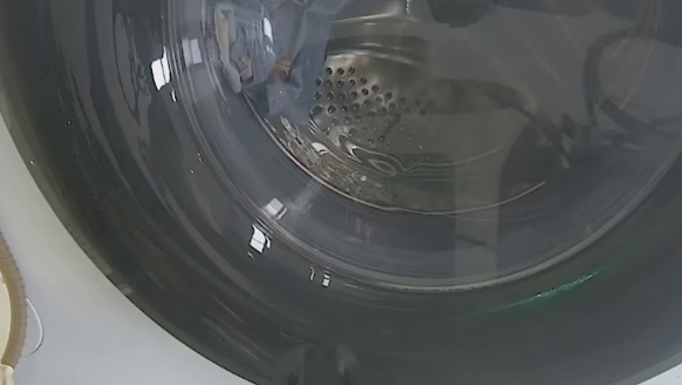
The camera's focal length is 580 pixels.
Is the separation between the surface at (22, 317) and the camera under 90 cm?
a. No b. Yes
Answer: b
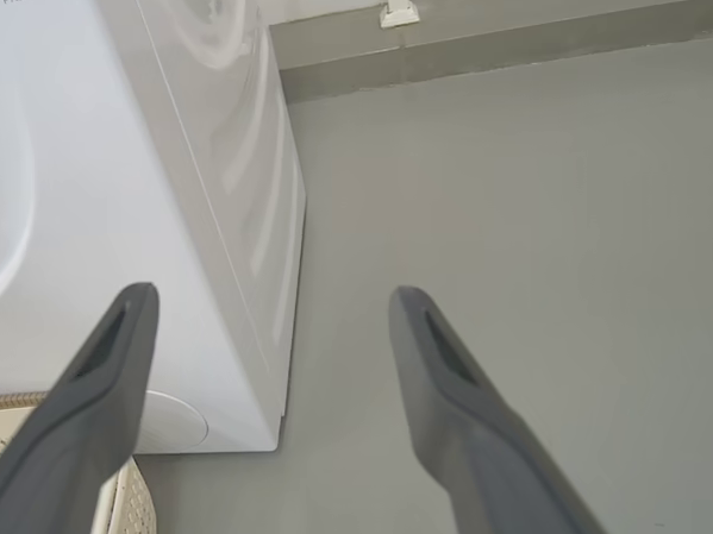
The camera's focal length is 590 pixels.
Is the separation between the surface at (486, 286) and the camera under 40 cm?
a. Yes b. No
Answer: b
